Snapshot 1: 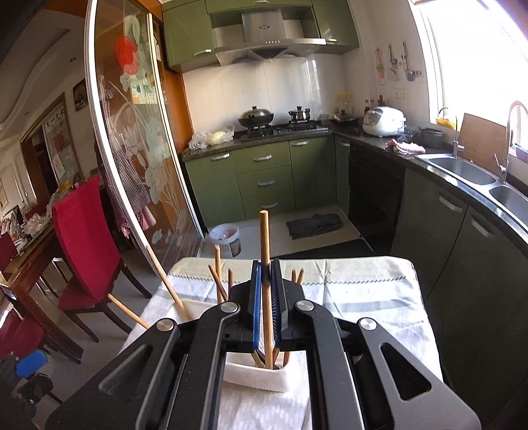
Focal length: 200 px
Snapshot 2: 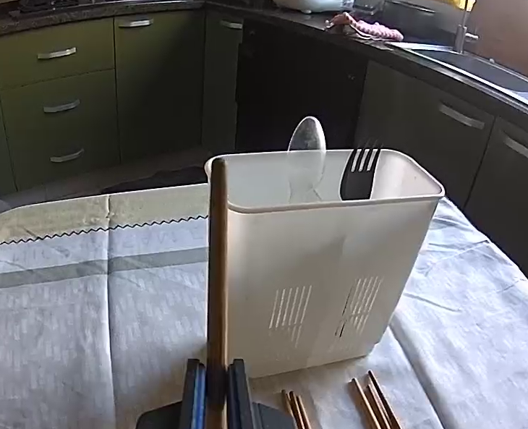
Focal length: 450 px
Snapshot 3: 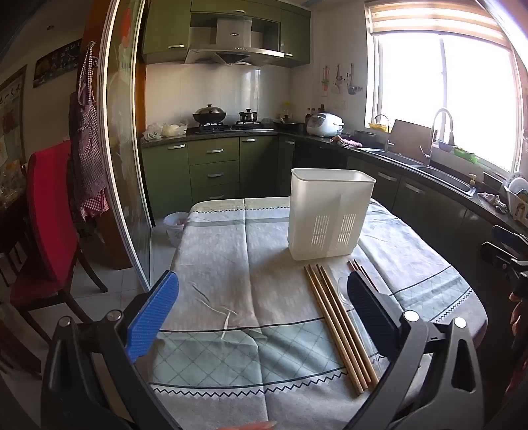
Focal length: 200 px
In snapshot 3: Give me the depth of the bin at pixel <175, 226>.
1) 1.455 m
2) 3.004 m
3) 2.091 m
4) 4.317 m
1)
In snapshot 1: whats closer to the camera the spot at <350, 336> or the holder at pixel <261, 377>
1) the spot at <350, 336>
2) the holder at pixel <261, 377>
1)
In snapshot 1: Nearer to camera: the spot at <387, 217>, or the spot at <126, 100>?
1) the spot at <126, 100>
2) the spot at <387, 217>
1)
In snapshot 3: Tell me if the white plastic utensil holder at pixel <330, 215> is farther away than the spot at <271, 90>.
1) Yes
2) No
2)
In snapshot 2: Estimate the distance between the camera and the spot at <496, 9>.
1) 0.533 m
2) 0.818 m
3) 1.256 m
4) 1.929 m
3)
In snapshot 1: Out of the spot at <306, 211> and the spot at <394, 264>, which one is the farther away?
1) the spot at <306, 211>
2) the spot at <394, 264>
1)
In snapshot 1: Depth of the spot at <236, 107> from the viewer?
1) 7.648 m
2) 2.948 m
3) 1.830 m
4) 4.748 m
3)
